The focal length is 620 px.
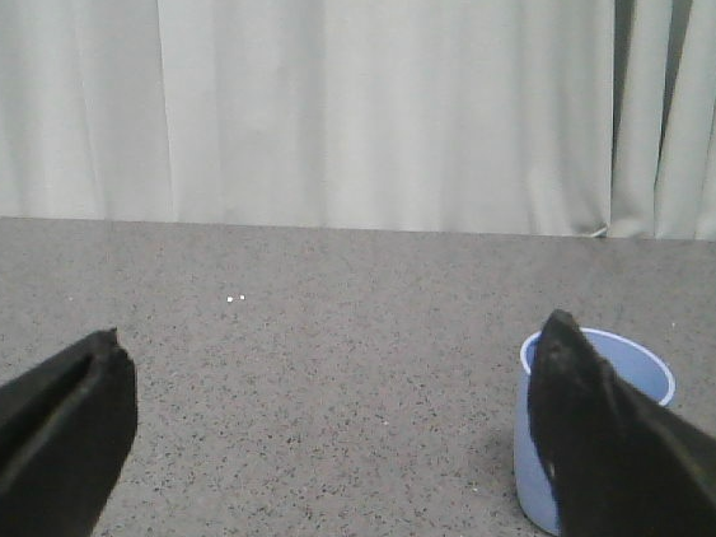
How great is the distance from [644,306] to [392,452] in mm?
332

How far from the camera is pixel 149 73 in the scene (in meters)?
0.68

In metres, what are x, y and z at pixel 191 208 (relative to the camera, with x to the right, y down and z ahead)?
(-0.202, -0.073, 0.753)

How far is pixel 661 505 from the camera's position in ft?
0.24

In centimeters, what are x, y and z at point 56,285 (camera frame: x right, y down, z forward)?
(-29.8, 1.7, 61.8)

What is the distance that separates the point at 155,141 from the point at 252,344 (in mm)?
308

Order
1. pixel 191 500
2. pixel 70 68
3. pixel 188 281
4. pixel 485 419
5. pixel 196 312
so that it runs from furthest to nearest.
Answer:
pixel 70 68
pixel 188 281
pixel 196 312
pixel 485 419
pixel 191 500

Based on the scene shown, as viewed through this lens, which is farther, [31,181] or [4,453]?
[31,181]

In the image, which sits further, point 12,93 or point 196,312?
point 12,93

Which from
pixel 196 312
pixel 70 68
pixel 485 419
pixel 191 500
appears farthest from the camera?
pixel 70 68

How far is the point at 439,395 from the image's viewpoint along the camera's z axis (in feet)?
1.60

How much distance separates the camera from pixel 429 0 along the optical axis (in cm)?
65.3

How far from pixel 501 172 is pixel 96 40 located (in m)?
0.47

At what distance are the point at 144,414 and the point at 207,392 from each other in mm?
48

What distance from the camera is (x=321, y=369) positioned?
0.51 meters

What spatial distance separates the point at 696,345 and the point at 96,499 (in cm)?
58.2

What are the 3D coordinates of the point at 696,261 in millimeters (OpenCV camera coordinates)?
(382, -8, 715)

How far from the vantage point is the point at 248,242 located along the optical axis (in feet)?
2.37

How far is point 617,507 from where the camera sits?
0.272 feet

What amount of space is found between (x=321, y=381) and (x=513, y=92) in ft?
1.30

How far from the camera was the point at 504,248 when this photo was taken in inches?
28.72

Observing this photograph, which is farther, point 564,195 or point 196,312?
point 564,195

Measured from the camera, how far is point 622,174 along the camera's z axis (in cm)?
73.1
